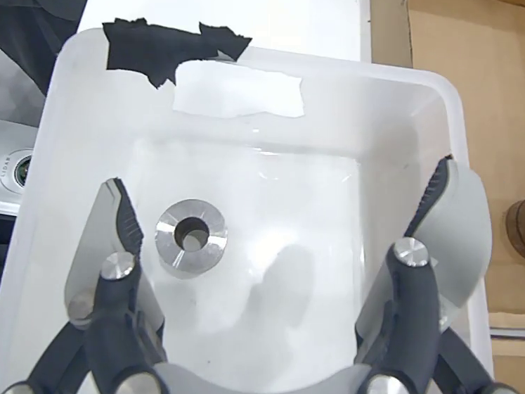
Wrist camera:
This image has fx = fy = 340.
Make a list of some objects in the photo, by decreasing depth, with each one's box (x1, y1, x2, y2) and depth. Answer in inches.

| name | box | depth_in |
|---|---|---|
| white plastic bin | [25, 30, 467, 392] | 10.1 |
| silver metal ring | [155, 199, 227, 275] | 7.4 |
| black tape | [103, 18, 252, 88] | 6.4 |

